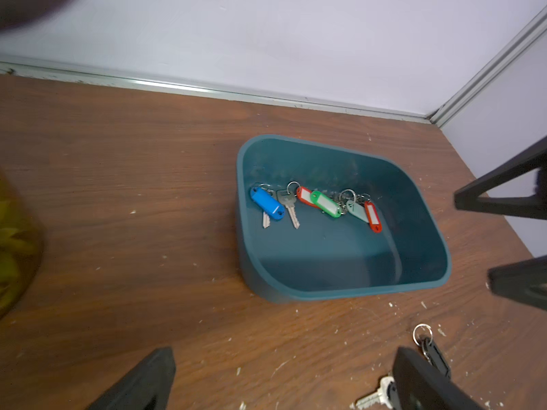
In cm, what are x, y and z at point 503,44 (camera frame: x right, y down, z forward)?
(50.3, -32.8, 51.6)

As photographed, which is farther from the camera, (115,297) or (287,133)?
(287,133)

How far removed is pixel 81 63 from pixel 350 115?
44.6 cm

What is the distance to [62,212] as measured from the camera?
8.23 inches

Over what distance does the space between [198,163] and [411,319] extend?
0.323 meters

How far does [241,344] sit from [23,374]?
0.483 feet

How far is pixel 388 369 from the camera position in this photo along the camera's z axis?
236mm

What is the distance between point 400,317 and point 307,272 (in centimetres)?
13.3

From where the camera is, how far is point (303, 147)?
0.906ft

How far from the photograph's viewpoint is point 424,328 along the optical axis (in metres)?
0.281

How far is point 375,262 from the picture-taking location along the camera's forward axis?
11.90 inches

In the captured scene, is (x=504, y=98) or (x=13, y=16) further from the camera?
(x=504, y=98)

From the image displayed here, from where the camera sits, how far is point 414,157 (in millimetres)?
503

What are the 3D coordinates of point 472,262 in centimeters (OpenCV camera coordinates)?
(34.9, 9.5, 38.8)

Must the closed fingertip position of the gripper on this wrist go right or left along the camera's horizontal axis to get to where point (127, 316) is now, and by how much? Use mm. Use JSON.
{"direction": "left", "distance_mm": 121}

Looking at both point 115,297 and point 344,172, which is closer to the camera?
point 115,297

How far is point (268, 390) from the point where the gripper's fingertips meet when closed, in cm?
13.6

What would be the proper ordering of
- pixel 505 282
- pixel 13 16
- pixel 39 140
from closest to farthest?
1. pixel 505 282
2. pixel 39 140
3. pixel 13 16

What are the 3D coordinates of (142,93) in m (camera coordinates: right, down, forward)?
(-0.172, -0.137, 0.319)

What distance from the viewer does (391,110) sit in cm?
58.1

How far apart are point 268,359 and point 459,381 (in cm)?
24.7

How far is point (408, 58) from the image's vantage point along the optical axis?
46.9 centimetres

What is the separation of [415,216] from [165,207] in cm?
31.3

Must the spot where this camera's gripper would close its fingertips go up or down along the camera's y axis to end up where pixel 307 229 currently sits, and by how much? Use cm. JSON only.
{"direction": "up", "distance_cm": 2.6}

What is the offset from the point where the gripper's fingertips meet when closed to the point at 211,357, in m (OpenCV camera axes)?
(-0.055, 0.064, 0.097)

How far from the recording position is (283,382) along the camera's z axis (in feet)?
0.646

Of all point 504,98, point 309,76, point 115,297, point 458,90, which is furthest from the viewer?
point 458,90
